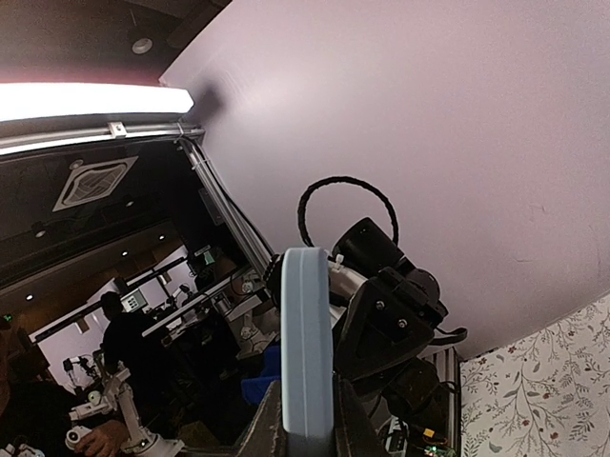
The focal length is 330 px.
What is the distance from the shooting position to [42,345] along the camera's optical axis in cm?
217.8

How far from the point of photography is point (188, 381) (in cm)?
301.9

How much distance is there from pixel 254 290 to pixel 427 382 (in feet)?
1.760

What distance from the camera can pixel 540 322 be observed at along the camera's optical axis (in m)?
0.535

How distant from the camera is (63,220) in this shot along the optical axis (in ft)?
11.439

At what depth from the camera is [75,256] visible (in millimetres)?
3864

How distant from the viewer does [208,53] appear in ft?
2.207

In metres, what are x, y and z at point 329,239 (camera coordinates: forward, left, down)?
(0.682, -0.047, 0.027)

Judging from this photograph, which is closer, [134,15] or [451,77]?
[451,77]

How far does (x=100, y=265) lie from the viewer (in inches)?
172.89

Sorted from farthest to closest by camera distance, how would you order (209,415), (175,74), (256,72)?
(209,415) > (175,74) > (256,72)

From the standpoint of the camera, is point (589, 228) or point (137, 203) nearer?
point (589, 228)

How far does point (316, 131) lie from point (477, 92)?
0.326 metres

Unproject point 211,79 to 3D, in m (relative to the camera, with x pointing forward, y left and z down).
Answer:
(0.689, 0.225, -0.346)

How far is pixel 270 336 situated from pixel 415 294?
1.194 metres

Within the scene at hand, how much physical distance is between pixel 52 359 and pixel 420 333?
332.2 centimetres

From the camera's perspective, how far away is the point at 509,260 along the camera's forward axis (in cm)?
55.8

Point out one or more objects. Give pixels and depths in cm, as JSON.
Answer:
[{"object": "cassette air vent", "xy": [91, 181], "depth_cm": 317.3}, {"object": "strip light", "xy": [86, 100], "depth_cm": 40.4}]
